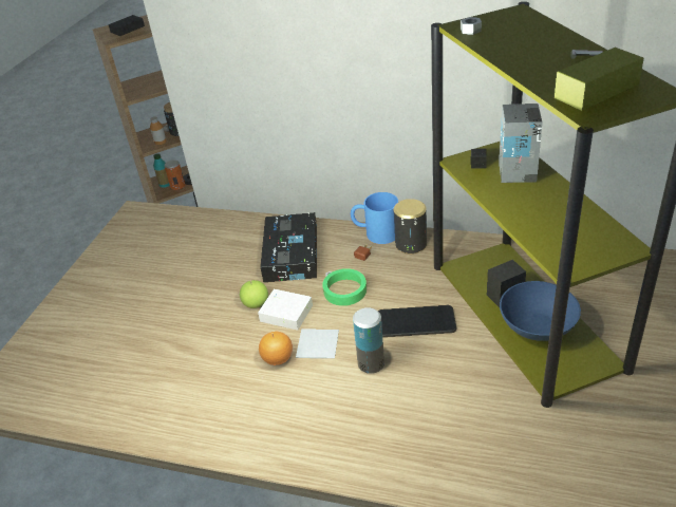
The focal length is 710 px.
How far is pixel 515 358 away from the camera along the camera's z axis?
137.3 cm

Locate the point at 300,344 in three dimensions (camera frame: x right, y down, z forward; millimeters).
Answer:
(-77, 187, 1464)

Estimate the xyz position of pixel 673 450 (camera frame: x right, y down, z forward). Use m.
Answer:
(0.562, 0.330, 1.197)

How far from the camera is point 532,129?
50.05 inches

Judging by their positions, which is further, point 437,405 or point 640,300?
point 437,405

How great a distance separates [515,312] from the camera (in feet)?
4.770

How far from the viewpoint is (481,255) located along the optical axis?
162.0cm

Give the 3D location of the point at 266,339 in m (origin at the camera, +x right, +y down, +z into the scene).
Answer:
(-0.140, 0.169, 1.403)

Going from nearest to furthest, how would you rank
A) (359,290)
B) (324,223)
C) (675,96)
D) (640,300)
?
(675,96) → (640,300) → (359,290) → (324,223)

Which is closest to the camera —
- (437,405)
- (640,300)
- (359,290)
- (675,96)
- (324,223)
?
(675,96)

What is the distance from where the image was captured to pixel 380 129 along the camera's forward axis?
6.594ft

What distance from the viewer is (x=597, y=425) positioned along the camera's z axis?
125.0cm

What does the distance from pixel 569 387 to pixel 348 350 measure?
16.91 inches

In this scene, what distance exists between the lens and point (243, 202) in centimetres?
232.2

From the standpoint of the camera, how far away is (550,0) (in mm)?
1667

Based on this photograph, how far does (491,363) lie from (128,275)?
0.872 metres

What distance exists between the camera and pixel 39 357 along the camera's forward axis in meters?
1.510

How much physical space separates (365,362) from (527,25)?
0.673 m

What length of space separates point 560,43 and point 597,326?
1.906ft

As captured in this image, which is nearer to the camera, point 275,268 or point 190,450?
point 190,450

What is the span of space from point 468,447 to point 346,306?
16.87 inches

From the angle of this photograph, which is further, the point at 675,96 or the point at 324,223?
the point at 324,223

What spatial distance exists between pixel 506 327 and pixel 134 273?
87.1cm
